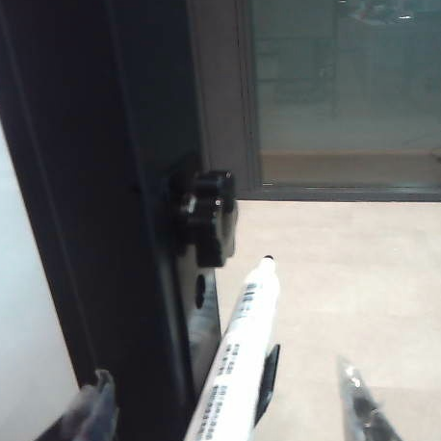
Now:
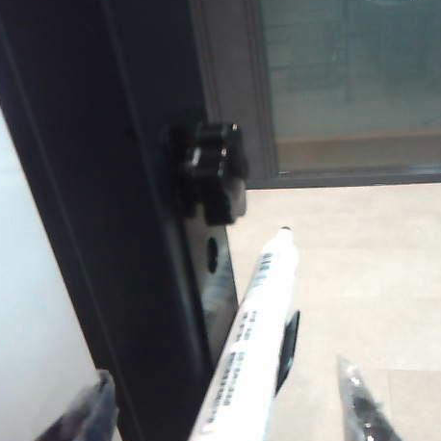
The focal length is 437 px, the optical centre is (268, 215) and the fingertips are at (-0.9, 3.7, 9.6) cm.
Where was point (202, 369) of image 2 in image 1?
[186, 400]
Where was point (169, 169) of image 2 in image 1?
[166, 215]
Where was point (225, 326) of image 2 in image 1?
[209, 358]
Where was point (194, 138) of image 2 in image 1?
[191, 186]
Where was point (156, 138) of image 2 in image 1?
[156, 188]
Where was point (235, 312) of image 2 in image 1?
[218, 343]
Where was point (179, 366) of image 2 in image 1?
[164, 397]
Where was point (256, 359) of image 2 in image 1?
[237, 393]
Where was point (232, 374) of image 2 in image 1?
[215, 407]
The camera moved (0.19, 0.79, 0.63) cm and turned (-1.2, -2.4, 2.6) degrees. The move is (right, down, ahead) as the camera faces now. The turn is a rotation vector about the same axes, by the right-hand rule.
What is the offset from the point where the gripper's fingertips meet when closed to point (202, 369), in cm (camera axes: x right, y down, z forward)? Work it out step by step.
Match in image 1: (186, 400)
Lens distortion: small
Corrected for the turn = (186, 400) rotated by (1.2, 2.4, -2.6) degrees = (214, 391)
Parallax in y = 391 - 369 = 22 px
Pixels from centre = 391 - 215 = 176 px
Depth = (focal length * move down - pixels from centre * move ahead) / parallax = (437 * 0.79 - 176 * 0.63) / 22 = (345.23 - 110.88) / 22 = 234.35 / 22 = 10.7 cm
Right of the camera = (x - centre x) * depth / focal length = (202 - 268) * 10.7 / 437 = -1.6 cm
Down from the camera = (y - centre y) * depth / focal length = (369 - 215) * 10.7 / 437 = 3.8 cm
Offset = (right, down, depth) - fingertips = (-1.6, 3.8, 10.7) - (-0.9, 3.7, 9.6) = (-0.7, 0.1, 1.1) cm
Between the fingers? maybe
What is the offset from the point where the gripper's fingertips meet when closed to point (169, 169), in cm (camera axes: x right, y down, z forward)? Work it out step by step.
Match in image 1: (166, 215)
Lens distortion: small
Corrected for the turn = (166, 215) rotated by (1.2, 2.4, -2.6) degrees = (185, 210)
Parallax in y = 210 - 169 = 41 px
Pixels from centre = 210 - 215 = -5 px
Depth = (focal length * move down - pixels from centre * move ahead) / parallax = (437 * 0.79 - (-5) * 0.63) / 41 = (345.23 - (-3.15)) / 41 = 348.38 / 41 = 8.5 cm
Right of the camera = (x - centre x) * depth / focal length = (169 - 268) * 8.5 / 437 = -1.9 cm
Down from the camera = (y - centre y) * depth / focal length = (169 - 215) * 8.5 / 437 = -0.9 cm
Offset = (right, down, depth) - fingertips = (-1.9, -0.9, 8.5) - (-0.9, 3.7, 9.6) = (-1.0, -4.6, -1.1) cm
Between the fingers? no
